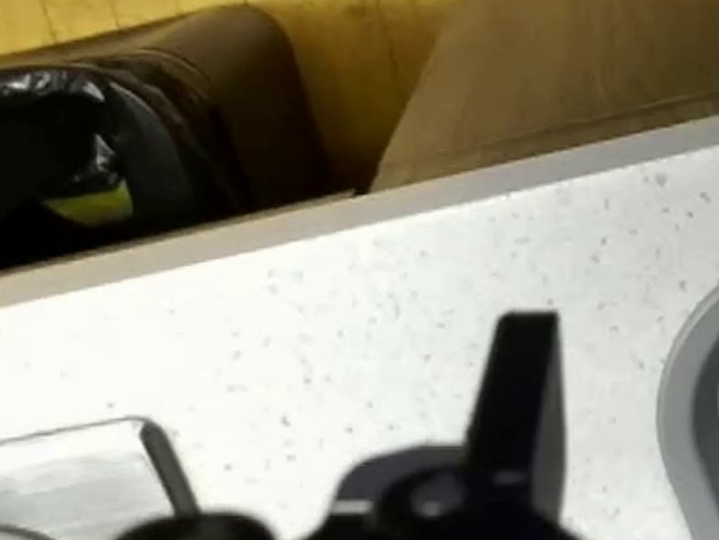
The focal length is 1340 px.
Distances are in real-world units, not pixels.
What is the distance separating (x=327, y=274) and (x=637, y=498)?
123mm

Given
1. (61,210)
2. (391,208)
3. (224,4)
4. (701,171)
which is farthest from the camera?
(224,4)

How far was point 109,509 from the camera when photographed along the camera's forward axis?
455mm

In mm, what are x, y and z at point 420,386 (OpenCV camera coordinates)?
(20, 36, 428)

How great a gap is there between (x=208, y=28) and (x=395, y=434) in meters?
0.754

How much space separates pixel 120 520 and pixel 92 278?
78 millimetres

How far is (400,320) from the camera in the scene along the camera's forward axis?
1.381ft

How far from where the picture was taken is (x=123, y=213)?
828 mm

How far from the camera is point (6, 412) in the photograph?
451 millimetres

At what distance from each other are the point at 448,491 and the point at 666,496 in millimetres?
330

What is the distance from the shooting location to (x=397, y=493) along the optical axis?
0.384ft

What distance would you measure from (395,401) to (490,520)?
0.321 metres

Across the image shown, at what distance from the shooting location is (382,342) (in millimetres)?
424

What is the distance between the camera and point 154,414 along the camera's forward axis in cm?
44.4

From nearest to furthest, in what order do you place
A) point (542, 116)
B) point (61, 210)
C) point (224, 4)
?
1. point (542, 116)
2. point (61, 210)
3. point (224, 4)

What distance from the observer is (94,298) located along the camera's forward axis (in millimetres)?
434

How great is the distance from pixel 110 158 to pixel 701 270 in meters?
0.482

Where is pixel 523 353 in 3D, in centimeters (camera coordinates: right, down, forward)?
(1.7, 0.9, 14.2)

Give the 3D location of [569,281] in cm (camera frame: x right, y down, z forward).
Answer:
(6.4, 0.4, 40.9)

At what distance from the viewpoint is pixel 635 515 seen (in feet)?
1.417

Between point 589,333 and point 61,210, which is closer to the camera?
point 589,333

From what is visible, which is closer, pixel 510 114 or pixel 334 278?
pixel 334 278

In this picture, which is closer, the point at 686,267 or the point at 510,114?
the point at 686,267
